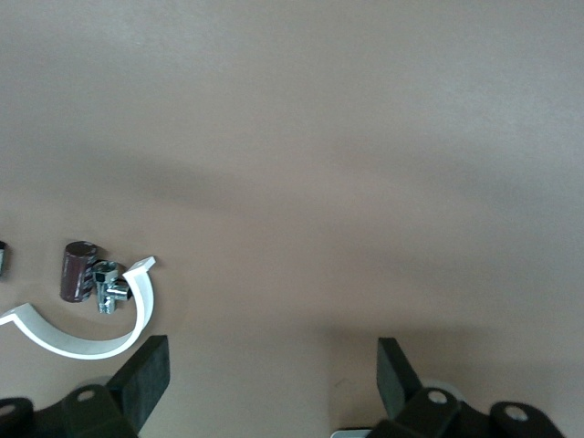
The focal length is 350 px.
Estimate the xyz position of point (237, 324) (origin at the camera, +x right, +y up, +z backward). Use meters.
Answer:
(-0.066, -0.117, -0.409)

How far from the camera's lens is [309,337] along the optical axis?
1.352ft

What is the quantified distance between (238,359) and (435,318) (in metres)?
0.24

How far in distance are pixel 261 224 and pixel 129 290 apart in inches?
6.46

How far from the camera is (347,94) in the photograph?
314mm

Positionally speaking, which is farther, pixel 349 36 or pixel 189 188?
pixel 189 188

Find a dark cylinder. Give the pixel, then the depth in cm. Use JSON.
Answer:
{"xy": [77, 270], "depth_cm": 36.2}

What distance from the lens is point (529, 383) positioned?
42.9 centimetres

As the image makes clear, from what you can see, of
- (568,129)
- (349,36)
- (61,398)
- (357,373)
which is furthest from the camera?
(61,398)

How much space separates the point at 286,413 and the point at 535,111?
17.35 inches

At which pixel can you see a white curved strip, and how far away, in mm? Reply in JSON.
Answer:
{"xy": [83, 343], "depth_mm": 420}

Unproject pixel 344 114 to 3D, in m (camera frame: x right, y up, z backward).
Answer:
(0.045, 0.098, -0.320)

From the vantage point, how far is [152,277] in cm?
38.9

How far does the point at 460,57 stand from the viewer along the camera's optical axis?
11.80 inches

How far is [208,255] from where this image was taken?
14.87 inches

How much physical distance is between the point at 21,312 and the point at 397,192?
43.4 cm

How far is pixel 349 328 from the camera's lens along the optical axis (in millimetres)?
407

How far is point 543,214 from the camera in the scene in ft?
1.14

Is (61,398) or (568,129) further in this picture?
(61,398)
